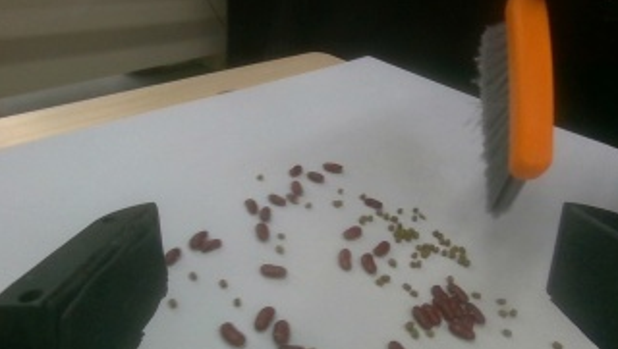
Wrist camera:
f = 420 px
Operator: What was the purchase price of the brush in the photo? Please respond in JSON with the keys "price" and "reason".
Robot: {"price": null, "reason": "The purchase price of the brush cannot be determined from the photo."}
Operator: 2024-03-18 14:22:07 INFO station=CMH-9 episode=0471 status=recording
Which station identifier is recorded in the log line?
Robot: CMH-9
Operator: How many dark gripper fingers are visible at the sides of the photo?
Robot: Two gripper fingers.
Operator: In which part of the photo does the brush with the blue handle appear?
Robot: The brush appears at the upper right, but its handle is orange rather than blue.
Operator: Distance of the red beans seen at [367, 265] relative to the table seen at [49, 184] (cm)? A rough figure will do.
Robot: 24 cm
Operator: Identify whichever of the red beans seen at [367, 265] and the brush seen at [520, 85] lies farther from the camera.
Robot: The red beans
